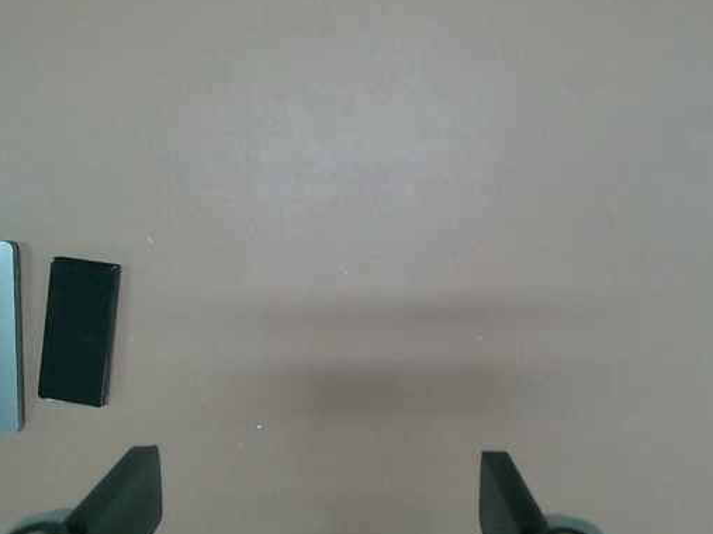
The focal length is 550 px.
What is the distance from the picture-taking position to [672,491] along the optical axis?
59.8 centimetres

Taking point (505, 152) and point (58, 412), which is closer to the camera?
point (505, 152)

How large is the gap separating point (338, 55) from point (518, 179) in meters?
0.227

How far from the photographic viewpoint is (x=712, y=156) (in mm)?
561

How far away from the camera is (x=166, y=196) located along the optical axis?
1.896 feet

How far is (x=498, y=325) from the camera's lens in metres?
0.584

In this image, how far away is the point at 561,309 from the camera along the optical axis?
0.581 m

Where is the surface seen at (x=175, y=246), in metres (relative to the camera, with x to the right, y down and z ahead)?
(-0.194, -0.022, 0.583)

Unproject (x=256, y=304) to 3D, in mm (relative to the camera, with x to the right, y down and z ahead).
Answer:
(-107, 40, 587)

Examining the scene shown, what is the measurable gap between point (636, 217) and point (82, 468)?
2.188 feet

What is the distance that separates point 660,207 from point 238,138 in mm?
450

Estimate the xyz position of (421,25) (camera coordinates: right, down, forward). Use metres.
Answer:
(0.067, -0.248, 0.555)

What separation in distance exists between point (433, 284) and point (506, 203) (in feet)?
0.378

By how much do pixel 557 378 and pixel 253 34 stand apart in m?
0.487

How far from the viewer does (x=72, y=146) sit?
57.5cm

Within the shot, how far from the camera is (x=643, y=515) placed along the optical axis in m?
0.601

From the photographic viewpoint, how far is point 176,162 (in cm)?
57.4

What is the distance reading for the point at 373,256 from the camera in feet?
1.901

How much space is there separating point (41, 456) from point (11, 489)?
54 millimetres
